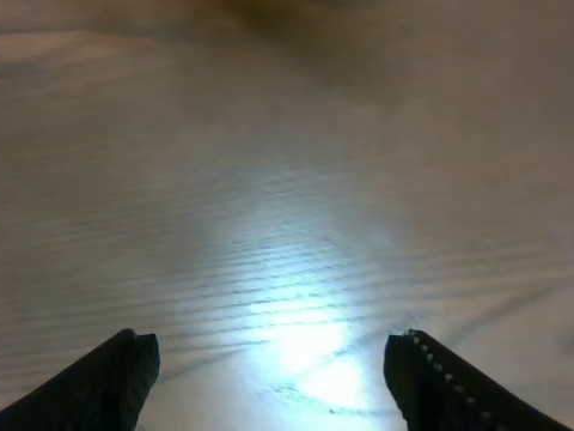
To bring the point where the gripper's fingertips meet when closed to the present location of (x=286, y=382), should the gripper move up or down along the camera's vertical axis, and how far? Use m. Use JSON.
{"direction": "down", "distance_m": 0.074}

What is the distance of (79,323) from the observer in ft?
0.75

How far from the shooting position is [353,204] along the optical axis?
22.2 centimetres

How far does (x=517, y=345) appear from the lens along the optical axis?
25.4 cm

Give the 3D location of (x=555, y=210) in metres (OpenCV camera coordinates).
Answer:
(0.157, -0.003, 0.232)

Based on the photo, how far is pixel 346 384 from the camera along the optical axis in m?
0.25

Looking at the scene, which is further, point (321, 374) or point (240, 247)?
point (321, 374)

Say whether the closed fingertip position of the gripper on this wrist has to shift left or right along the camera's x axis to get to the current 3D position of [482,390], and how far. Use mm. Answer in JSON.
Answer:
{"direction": "right", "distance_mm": 38}

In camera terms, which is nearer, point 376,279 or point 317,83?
point 317,83

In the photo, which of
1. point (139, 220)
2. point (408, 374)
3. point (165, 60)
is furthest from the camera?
point (139, 220)

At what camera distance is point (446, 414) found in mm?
74

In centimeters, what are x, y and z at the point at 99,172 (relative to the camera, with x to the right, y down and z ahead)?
(-10.2, -2.3, 20.7)

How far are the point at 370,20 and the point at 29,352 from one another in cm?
27.4

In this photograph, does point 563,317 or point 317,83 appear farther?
point 563,317

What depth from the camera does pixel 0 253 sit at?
0.21 metres

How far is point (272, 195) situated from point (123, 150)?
8.4cm

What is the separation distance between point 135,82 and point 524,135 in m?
0.21

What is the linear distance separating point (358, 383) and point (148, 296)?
0.14m

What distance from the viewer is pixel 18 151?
0.661ft

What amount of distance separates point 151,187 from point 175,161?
0.02 meters

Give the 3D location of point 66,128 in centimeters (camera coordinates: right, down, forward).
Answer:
(-11.7, -4.6, 20.0)

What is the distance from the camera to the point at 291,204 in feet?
0.72

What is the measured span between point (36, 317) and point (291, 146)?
18.3 centimetres

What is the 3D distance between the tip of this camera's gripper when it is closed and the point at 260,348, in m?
0.16

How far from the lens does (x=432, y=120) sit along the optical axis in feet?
0.70

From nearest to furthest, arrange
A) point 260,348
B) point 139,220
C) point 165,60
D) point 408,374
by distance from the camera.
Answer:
point 408,374
point 165,60
point 139,220
point 260,348

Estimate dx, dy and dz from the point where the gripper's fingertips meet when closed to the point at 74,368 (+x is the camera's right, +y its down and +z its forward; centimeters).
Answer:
(-3.6, -0.5, -2.4)
